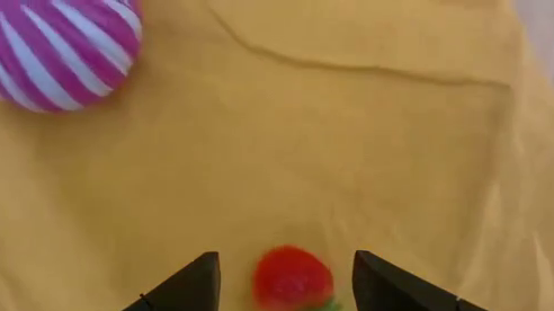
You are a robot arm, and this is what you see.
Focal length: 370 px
With the origin at the magenta striped ball and x increasing to the right in the image, is the toy strawberry at [294, 298]'s x coordinate positive or negative?
1. negative
2. positive

2.

Moving rightward in the image from the magenta striped ball, is the gripper heading toward or away from the toy strawberry at [294, 298]?
1. toward
2. away from

1.

Would the magenta striped ball have a smaller row number than the toy strawberry at [294, 298] in an image array where row 0 is the top?
1. yes
2. no

1.

